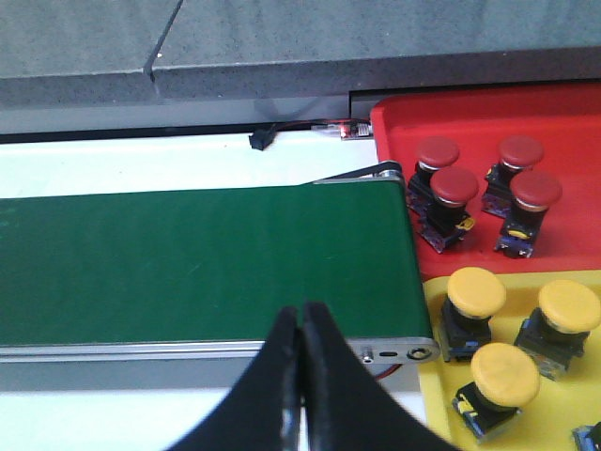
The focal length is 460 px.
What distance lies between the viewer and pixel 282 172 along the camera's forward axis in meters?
0.524

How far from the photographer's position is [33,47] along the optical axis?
56.7cm

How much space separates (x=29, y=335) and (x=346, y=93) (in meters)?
0.397

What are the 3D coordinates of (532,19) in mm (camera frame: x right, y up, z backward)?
(262, 218, -520)

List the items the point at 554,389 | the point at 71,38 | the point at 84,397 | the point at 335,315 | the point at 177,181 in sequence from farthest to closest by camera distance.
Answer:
the point at 71,38 → the point at 177,181 → the point at 84,397 → the point at 554,389 → the point at 335,315

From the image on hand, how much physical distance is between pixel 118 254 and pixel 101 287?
3.1 centimetres

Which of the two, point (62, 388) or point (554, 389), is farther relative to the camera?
point (62, 388)

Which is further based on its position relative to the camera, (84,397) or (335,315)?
(84,397)

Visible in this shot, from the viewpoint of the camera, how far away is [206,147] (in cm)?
56.6

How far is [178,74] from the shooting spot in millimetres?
512

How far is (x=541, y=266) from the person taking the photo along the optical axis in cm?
37.6

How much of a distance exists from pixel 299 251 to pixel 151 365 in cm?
15.2

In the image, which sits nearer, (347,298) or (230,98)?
(347,298)

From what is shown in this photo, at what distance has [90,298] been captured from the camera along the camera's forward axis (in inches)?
13.35

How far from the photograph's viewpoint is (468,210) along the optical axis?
45.8cm

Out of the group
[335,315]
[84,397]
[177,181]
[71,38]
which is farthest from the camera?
[71,38]

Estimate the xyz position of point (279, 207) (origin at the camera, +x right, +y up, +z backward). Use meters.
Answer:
(-0.015, 0.006, -0.388)

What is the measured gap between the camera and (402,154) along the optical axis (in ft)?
1.713

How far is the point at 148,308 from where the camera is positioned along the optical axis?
329 millimetres

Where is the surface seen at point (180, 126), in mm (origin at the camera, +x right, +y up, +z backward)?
(-148, 111, -586)

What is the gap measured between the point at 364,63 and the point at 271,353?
0.455m

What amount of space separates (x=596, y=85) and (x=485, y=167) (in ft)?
0.538

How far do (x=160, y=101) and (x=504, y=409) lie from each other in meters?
0.461
